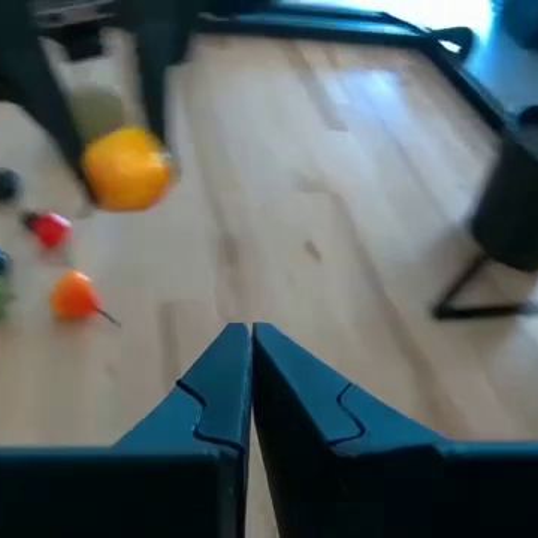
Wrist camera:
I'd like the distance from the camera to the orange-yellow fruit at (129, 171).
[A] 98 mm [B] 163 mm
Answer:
[B]
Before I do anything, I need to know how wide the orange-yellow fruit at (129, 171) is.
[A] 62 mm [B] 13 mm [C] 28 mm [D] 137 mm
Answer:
[C]
